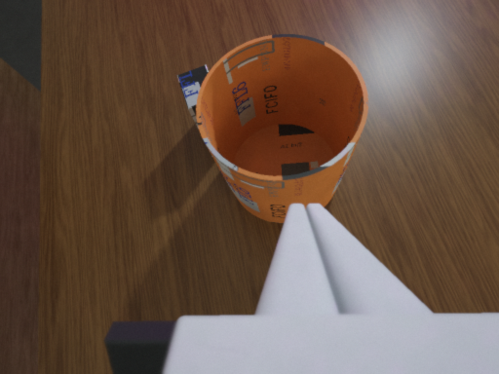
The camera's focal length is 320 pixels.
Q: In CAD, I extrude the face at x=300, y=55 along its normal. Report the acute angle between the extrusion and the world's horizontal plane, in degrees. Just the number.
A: 0
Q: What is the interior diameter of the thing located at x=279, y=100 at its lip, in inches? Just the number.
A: 4
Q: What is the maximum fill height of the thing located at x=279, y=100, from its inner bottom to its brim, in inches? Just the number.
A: 4
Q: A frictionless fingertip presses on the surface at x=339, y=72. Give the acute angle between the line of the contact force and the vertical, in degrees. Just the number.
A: 90
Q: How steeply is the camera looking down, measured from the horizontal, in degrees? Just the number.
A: 69
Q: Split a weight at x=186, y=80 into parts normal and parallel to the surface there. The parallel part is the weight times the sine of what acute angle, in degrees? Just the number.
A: 0
